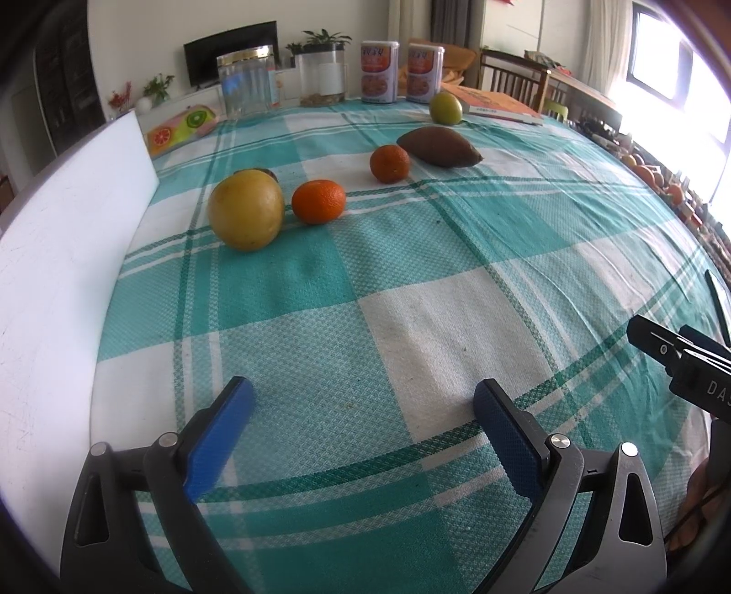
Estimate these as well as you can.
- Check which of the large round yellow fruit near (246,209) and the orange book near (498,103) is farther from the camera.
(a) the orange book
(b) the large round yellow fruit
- a
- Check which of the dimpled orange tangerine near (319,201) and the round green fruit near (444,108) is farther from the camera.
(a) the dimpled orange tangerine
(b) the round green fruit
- b
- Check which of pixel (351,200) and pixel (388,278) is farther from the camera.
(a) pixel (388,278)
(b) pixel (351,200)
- b
